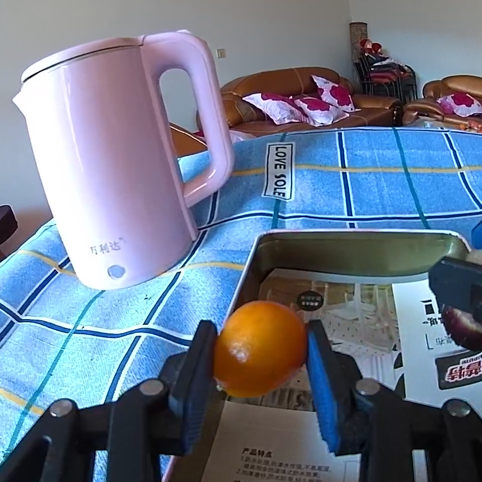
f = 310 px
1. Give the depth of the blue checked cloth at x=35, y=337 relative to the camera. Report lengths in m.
0.205 metres.
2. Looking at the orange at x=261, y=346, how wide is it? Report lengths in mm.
39 millimetres.
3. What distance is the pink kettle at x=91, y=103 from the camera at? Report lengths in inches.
7.6 inches.
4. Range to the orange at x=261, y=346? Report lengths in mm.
102 millimetres.
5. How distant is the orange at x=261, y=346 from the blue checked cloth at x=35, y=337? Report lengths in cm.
22.3 centimetres.
